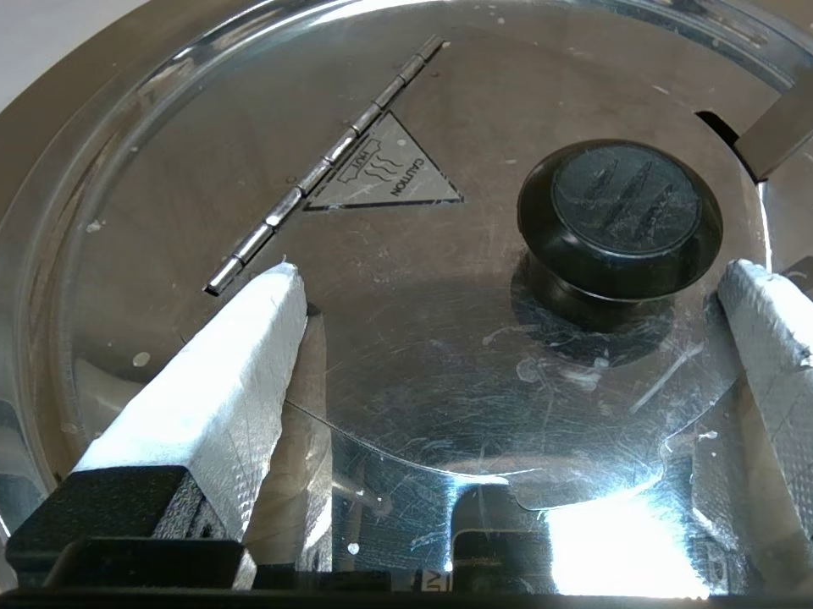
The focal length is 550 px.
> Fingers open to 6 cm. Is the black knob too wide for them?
no
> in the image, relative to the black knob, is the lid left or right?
left
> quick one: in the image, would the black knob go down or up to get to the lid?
down
